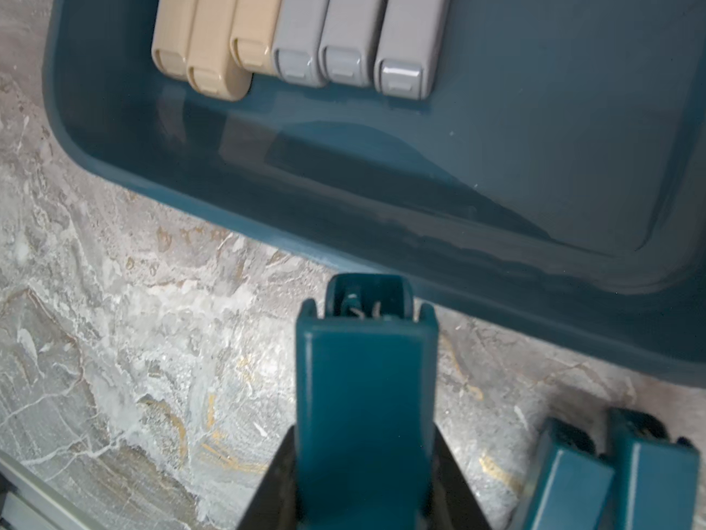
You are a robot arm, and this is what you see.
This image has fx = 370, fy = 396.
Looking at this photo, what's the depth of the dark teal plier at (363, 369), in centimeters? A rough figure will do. 7 cm
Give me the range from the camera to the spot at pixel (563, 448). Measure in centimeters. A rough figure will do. 17 cm
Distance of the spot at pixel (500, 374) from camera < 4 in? no
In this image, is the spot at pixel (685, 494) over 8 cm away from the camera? yes
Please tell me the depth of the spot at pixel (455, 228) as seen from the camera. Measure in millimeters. 197 mm
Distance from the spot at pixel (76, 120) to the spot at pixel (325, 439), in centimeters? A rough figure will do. 21 cm
